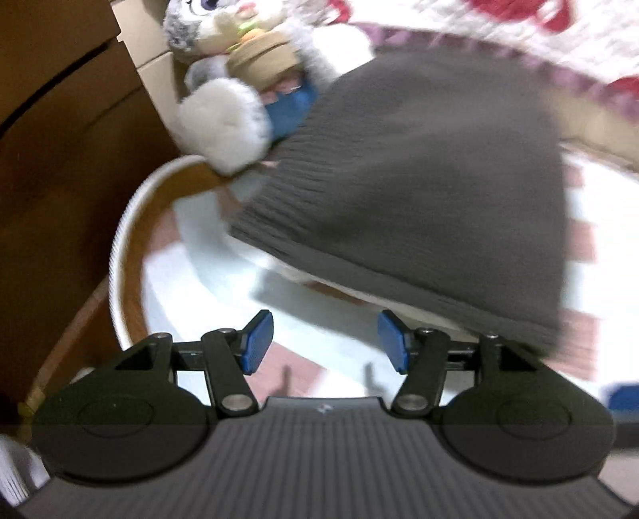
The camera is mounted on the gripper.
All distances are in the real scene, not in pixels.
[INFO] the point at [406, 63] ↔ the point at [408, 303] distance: 270 millimeters
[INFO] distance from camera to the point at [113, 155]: 225 millimeters
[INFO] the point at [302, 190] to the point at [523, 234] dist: 145 millimeters
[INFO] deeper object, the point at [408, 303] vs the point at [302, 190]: The point at [302, 190]
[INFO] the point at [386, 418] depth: 57 millimeters
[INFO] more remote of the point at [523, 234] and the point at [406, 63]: The point at [406, 63]
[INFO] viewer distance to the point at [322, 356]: 246 millimeters
